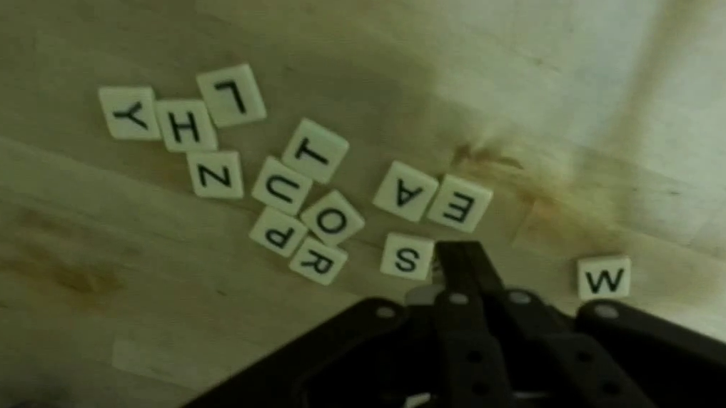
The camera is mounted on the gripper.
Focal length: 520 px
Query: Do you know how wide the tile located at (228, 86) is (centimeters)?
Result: 1.9 centimeters
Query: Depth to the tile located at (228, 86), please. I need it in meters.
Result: 0.175 meters
